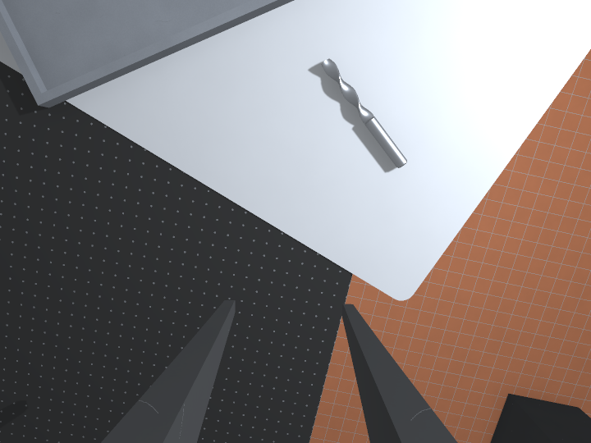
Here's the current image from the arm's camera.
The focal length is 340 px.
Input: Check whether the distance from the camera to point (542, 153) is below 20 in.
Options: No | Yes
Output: No
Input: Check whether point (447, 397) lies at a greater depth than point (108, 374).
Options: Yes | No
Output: Yes
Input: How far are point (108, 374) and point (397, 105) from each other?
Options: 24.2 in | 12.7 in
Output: 12.7 in
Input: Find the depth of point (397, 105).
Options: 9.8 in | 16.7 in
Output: 9.8 in
